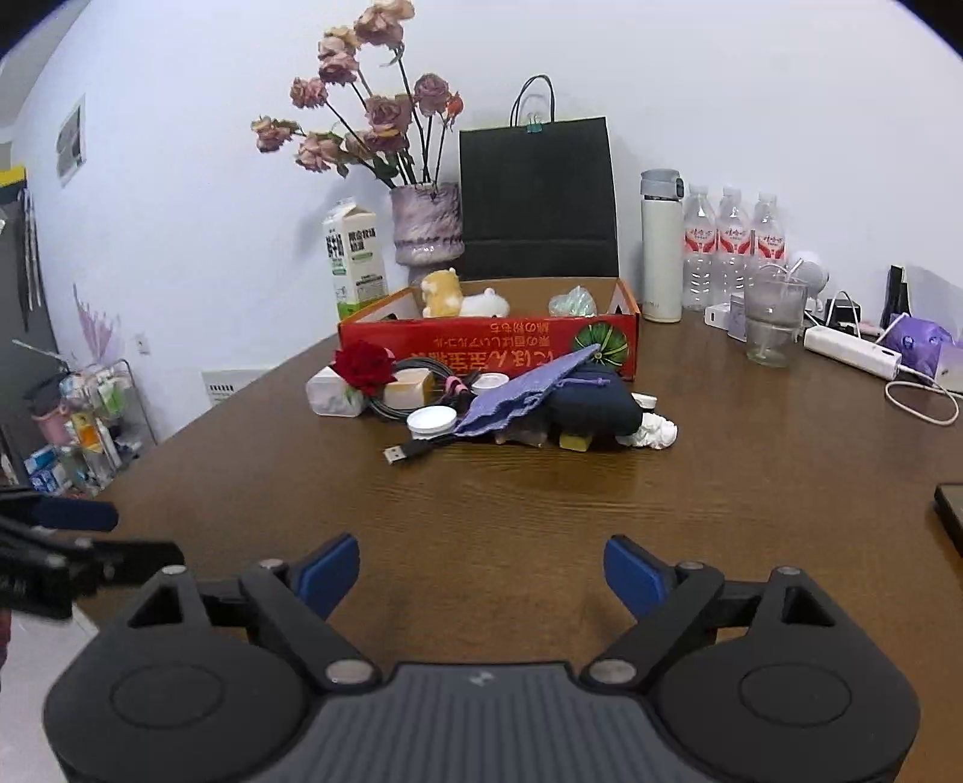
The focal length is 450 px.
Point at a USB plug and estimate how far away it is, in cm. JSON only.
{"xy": [401, 453], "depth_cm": 33.5}
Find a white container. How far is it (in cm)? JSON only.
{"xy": [334, 392], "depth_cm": 42.0}
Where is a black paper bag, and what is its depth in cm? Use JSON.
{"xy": [539, 199], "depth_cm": 63.3}
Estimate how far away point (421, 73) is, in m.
0.650
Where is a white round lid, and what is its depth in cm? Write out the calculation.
Position in the image: (431, 420)
Edges: (408, 429), (456, 415)
Span in the image = sqrt((456 - 408)^2 + (429 - 415)^2) = 50 px
Real span ≈ 4.1 cm
Distance = focal length * real span / span in the image = 450 * 4.1 / 50 = 36.9 cm
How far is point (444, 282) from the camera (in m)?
0.611
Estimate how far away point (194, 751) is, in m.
0.034
